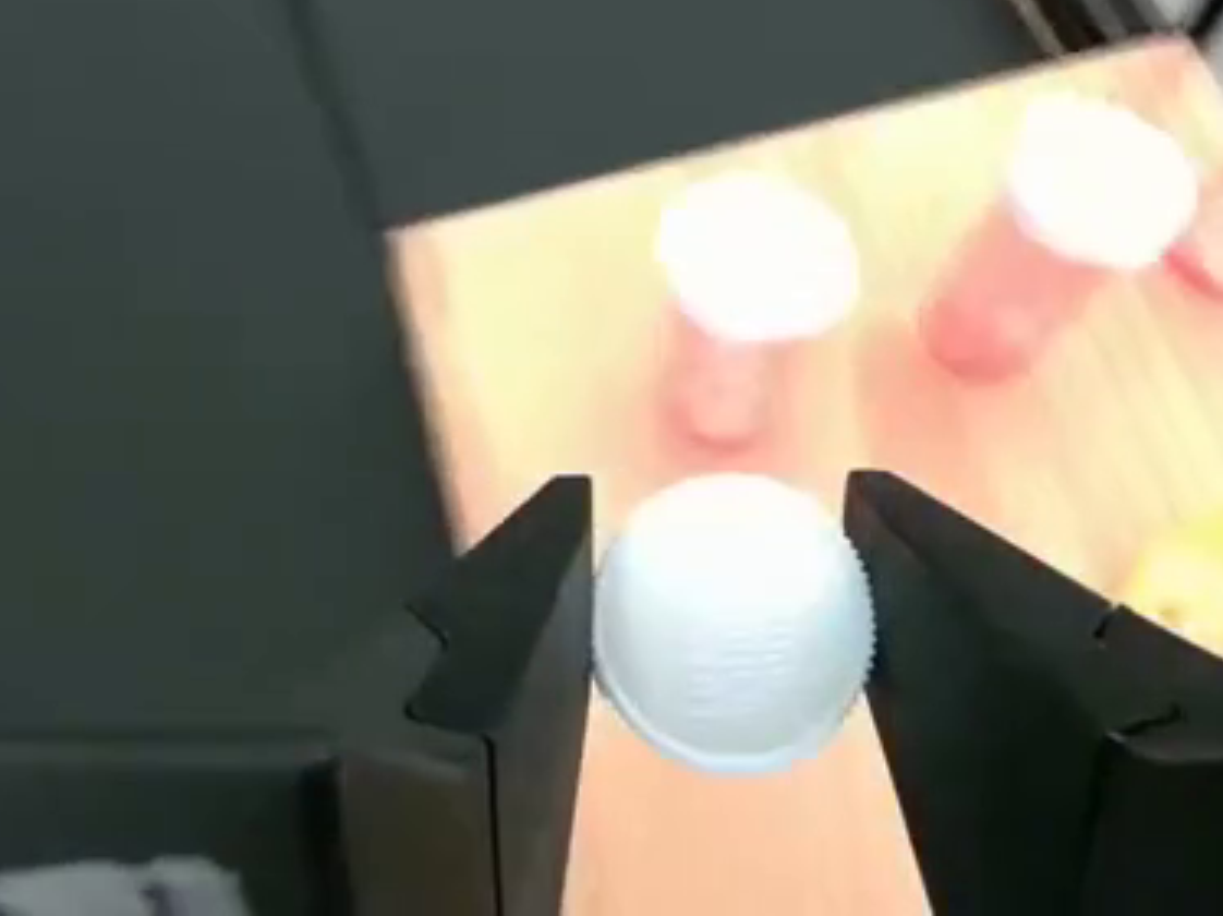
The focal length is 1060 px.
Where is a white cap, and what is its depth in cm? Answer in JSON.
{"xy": [727, 590], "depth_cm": 9.3}
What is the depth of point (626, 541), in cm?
9.6
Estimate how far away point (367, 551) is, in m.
0.251
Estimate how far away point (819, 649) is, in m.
0.092
